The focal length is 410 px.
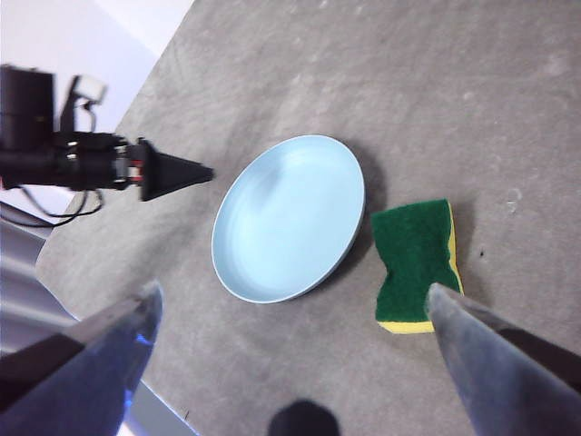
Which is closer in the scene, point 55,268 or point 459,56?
point 459,56

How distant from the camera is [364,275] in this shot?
1.262 feet

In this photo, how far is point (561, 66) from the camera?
364 millimetres

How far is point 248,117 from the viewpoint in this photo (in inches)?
23.91

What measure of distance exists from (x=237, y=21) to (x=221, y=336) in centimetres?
58.8

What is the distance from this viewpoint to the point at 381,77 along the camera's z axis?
0.49m

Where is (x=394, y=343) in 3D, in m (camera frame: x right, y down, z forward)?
(0.080, 0.106, 0.341)

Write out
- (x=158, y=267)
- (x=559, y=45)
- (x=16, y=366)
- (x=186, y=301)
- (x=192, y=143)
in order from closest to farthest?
(x=16, y=366)
(x=559, y=45)
(x=186, y=301)
(x=158, y=267)
(x=192, y=143)

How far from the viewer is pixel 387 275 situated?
34.5 centimetres

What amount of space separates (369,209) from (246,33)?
474 mm

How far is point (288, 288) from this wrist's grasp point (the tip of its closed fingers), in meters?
0.29

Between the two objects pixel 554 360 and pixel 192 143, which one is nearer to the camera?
pixel 554 360

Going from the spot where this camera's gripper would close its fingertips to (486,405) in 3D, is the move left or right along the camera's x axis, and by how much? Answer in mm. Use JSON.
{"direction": "right", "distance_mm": 41}

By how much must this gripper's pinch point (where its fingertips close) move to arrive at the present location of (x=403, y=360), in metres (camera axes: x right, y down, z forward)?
(0.085, 0.090, 0.198)

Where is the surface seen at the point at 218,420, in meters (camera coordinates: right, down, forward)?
(-0.078, 0.201, 0.406)

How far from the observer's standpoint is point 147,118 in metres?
0.80

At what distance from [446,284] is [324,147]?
0.21 meters

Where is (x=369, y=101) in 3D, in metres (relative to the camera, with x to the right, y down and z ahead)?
(0.084, -0.135, 0.480)

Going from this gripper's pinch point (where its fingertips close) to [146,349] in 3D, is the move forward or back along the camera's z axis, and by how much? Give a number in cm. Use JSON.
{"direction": "back", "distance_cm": 3.2}

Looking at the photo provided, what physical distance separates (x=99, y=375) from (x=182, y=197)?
551 mm

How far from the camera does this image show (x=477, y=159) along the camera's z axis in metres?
0.37

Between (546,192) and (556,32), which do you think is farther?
(556,32)

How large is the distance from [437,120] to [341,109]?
0.13 m

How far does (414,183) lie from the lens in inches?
15.63

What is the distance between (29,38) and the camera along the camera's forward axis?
124.4 centimetres

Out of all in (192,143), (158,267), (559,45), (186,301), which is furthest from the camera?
(192,143)

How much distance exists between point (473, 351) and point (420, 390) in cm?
24.9
